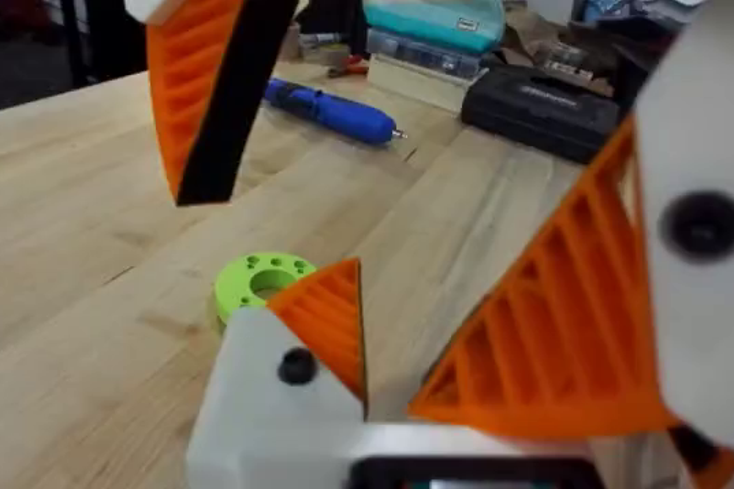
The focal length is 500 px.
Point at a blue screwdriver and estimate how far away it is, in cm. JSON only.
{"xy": [335, 115], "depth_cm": 64.5}
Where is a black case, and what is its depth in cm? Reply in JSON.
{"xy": [555, 115], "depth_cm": 69.7}
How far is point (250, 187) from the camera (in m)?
0.523
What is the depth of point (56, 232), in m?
0.420
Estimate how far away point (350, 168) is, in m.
0.590
